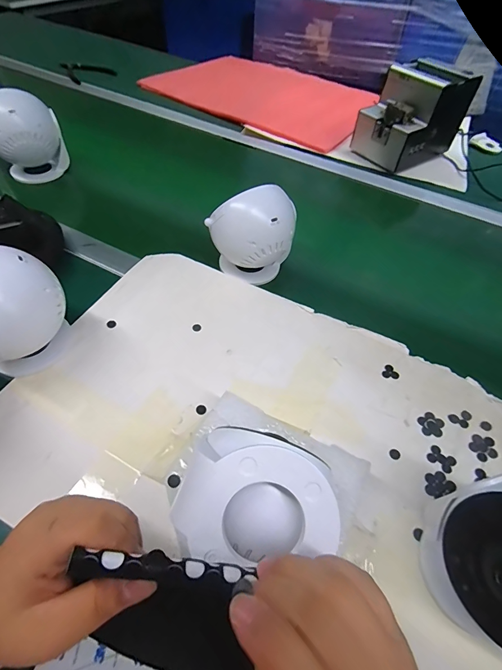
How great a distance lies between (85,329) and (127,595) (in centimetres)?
30.6

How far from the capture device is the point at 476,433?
359mm

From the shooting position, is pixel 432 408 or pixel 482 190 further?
pixel 482 190

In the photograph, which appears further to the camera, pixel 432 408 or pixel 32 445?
pixel 432 408

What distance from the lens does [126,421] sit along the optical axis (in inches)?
13.70

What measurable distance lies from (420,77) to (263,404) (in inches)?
26.61

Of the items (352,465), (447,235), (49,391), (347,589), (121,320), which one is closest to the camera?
(347,589)

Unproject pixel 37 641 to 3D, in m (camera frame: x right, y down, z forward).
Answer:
(-0.098, 0.140, 0.158)

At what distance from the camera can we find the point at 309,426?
0.355 m

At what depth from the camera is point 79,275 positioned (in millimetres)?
458

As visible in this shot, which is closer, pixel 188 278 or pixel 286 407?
pixel 286 407

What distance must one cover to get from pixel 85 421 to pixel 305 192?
1050 mm

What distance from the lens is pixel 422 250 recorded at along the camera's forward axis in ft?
3.810

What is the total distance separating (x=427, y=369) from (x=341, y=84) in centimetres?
97.2

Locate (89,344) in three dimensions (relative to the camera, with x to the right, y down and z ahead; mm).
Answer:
(-187, 11, 396)

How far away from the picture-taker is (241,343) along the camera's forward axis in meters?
0.411

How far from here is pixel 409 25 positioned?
33.22 inches

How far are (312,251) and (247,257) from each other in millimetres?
905

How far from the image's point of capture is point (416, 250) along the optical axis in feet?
3.840

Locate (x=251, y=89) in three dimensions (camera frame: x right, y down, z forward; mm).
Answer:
(1, -657, 920)

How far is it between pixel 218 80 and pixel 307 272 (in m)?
0.661

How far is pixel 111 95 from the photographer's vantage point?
863 millimetres

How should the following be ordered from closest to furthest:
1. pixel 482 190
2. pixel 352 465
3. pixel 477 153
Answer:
pixel 352 465 → pixel 482 190 → pixel 477 153
